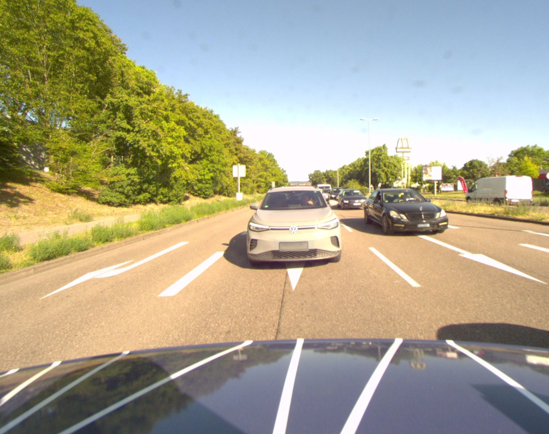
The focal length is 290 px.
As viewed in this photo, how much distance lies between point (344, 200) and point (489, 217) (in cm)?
897

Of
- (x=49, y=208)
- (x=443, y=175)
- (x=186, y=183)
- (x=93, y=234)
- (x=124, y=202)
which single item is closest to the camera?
(x=93, y=234)

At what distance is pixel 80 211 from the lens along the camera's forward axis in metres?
15.2

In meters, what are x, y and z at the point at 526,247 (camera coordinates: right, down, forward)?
(6.54, 0.80, 7.03)

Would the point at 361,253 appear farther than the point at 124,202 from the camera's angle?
No

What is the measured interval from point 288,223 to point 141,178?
15.1m

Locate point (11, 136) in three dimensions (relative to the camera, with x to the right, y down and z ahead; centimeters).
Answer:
(-1197, -376, 1433)

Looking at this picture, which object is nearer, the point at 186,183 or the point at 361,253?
the point at 361,253

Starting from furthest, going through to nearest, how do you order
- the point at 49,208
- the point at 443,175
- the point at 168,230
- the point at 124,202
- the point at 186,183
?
1. the point at 443,175
2. the point at 186,183
3. the point at 124,202
4. the point at 49,208
5. the point at 168,230

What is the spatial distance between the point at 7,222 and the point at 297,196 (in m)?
11.4

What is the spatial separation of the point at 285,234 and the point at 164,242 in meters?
6.57

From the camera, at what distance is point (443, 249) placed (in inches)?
289

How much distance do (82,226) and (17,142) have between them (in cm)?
505

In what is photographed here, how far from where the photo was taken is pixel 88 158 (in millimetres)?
19408

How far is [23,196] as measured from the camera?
14.5 m

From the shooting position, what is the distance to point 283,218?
6.02 metres

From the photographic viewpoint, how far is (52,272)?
692 cm

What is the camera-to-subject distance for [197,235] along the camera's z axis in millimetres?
11904

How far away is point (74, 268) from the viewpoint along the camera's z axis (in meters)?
7.52

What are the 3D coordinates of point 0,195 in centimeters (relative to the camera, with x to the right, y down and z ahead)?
(-1159, -99, 1358)

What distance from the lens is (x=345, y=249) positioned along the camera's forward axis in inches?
308

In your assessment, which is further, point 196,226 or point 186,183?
point 186,183

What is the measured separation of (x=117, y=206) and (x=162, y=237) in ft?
26.9
